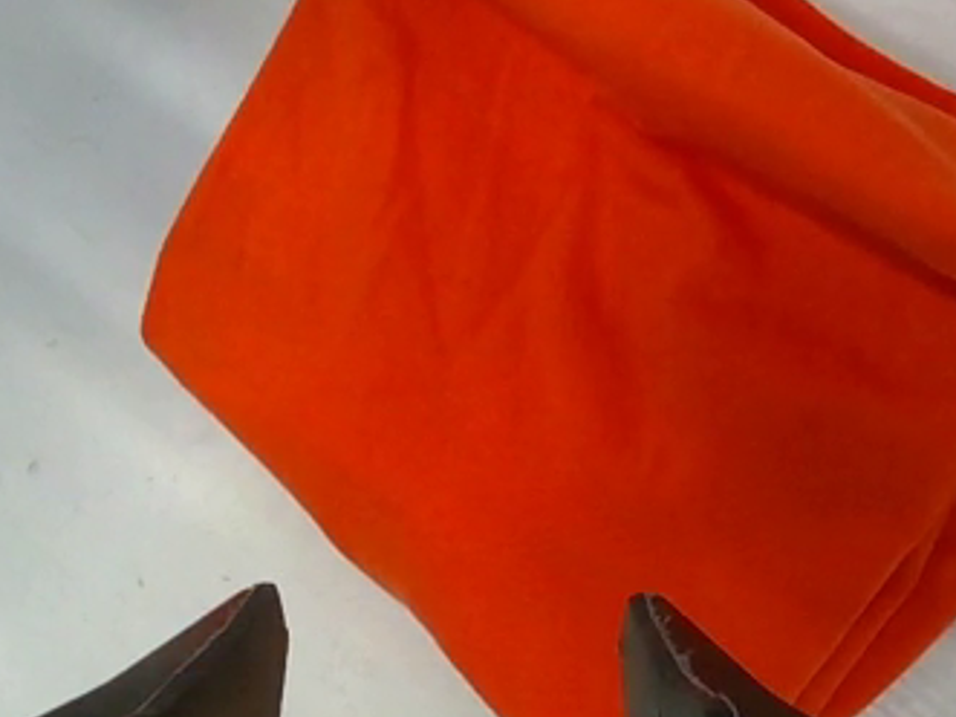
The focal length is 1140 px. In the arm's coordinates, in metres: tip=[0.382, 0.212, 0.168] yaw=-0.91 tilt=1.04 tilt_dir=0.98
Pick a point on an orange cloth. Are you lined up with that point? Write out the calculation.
Orange cloth: at (596, 281)
Going straight down, the gripper lands at: (728, 605)
Gap right in the picture ≈ -0.030 m
Gap up in the picture ≈ 0.077 m
Picture right, in the arm's axes = (cos(yaw), sin(yaw)) = (cos(-0.91), sin(-0.91)) = (0.614, -0.790)
Picture up, in the arm's axes = (-sin(yaw), cos(yaw)) = (0.790, 0.614)
Move = gap right * picture right + gap up * picture up = -0.030 * (0.614, -0.790) + 0.077 * (0.790, 0.614) = (0.042, 0.071) m
Goal = tip + move = (0.382, 0.212) + (0.042, 0.071) = (0.424, 0.283) m
Length of the move = sqrt(0.042^2 + 0.071^2) = 0.082 m
Lined up (within 0.02 m)? 0.082 >= 0.02, so no
